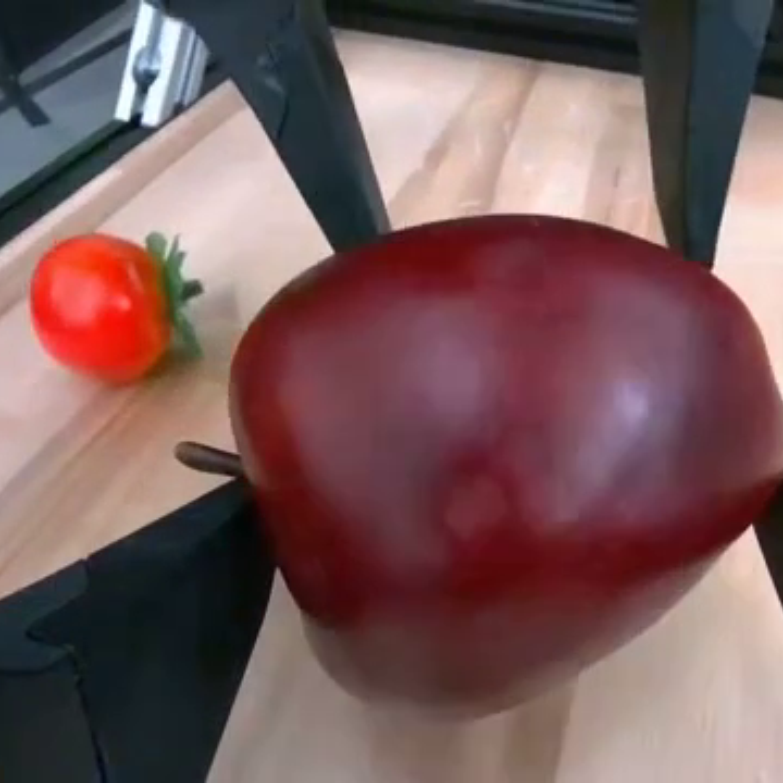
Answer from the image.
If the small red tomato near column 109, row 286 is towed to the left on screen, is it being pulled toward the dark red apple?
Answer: no
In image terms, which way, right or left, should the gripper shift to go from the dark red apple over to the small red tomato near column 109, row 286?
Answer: left
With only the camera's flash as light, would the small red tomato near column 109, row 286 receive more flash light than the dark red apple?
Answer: no
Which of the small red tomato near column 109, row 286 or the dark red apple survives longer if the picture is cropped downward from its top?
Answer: the dark red apple
